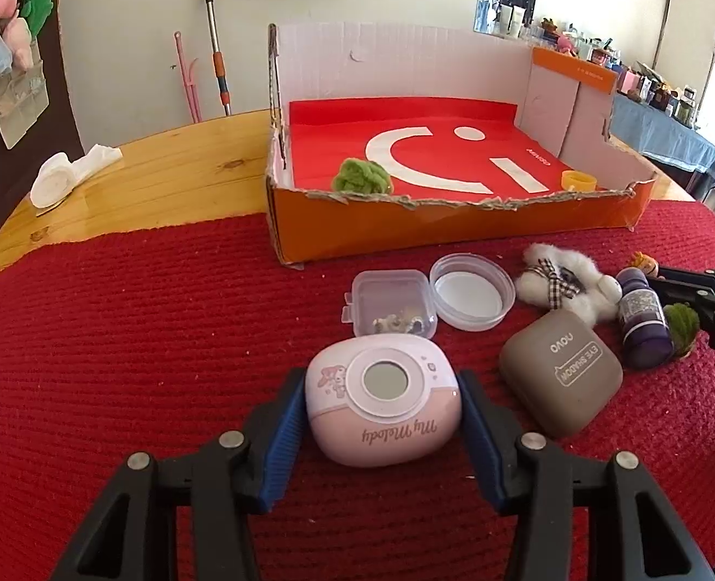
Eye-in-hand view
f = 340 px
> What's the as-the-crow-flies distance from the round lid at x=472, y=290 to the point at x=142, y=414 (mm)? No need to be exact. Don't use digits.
One hundred sixty-two millimetres.
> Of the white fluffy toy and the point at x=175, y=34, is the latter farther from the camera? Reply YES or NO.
YES.
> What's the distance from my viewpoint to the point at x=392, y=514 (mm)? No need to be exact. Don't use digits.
Ninety-three millimetres.
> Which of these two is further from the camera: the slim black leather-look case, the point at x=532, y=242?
Can't see any slim black leather-look case.
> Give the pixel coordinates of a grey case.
x=562, y=377
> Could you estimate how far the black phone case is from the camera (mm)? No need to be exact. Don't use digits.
Not in frame.
